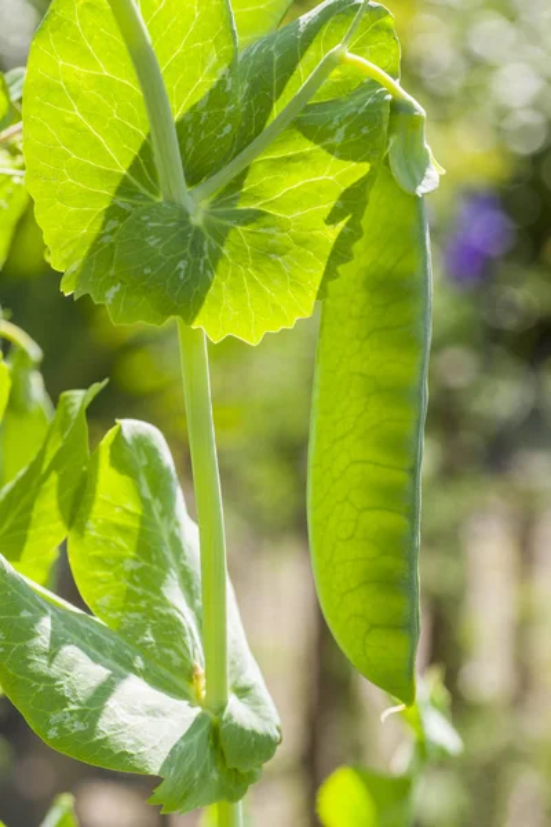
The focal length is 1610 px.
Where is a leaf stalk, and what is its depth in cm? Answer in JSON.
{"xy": [205, 513], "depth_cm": 25.4}
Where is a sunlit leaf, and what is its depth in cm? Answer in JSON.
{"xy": [365, 800], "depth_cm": 32.3}
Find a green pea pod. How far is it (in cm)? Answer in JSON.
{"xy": [375, 440], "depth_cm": 25.0}
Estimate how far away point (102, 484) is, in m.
0.279
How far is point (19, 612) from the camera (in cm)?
24.4
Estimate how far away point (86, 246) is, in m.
0.250
